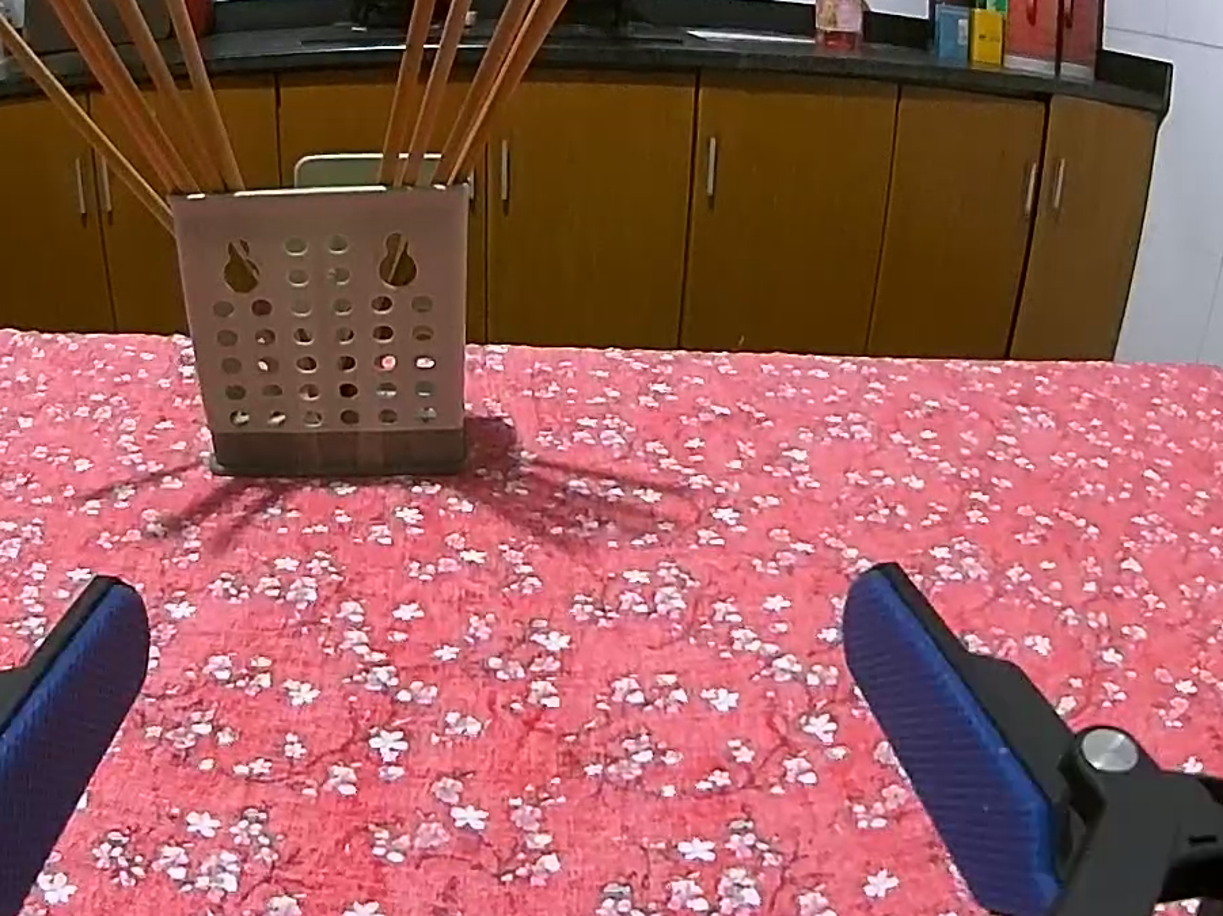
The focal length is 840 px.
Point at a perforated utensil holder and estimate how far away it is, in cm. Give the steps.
Position in the image: (330, 304)
Edge pixels: (193, 334), (464, 329)
Apparent size = √((464 − 193)² + (334 − 329)²) = 271 px
Real size ≈ 12.6 cm
Depth = focal length × real size ÷ apparent size = 840 × 12.6 ÷ 271 = 39.1 cm
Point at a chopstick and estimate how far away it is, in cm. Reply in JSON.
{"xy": [413, 156], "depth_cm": 34.1}
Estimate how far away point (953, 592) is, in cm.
31.1
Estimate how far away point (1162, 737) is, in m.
0.214
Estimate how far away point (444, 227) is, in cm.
35.7
